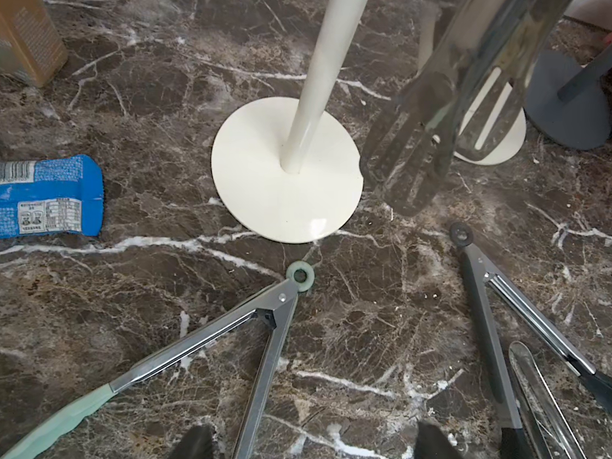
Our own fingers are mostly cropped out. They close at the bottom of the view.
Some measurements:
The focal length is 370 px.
1. Measured only along the gripper's pointing direction, how far away from the fingertips is the blue packet at pixel (26, 197)? Tell me briefly.
Something like 187 mm.
2. Tell me whether the blue packet at pixel (26, 197) sits left of the fingers. Reply YES or NO.
YES.
